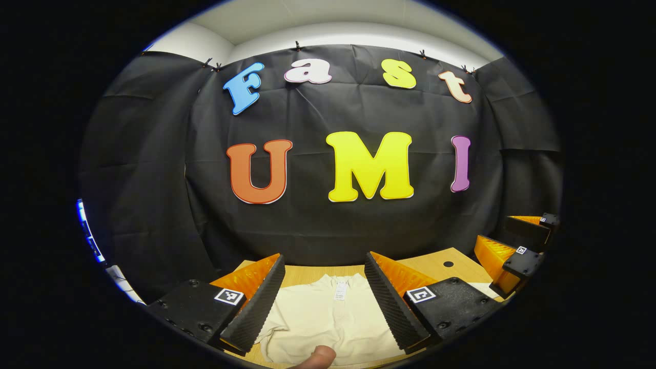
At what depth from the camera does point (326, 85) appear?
58.4cm

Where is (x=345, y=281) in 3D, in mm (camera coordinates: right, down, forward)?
(72, 398, 518)

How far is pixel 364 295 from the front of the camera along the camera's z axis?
1.391ft

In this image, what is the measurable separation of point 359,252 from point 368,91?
78.9 cm

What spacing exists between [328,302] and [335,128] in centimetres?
69.9

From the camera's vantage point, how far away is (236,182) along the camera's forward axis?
2.119ft

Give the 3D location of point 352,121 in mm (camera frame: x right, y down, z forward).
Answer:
(100, -292, 581)

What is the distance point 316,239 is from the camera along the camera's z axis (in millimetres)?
639

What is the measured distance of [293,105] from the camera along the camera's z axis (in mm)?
611

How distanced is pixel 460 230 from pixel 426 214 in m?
0.285

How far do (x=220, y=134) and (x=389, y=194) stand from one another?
2.726 ft

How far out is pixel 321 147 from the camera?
0.600 metres

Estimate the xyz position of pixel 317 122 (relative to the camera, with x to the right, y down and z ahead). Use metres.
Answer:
(-0.035, -0.289, 0.596)

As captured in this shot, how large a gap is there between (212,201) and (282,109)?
568 mm

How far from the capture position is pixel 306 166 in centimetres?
61.3

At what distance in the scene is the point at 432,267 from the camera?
1.736ft

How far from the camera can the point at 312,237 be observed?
63.9 centimetres

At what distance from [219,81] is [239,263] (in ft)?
3.899
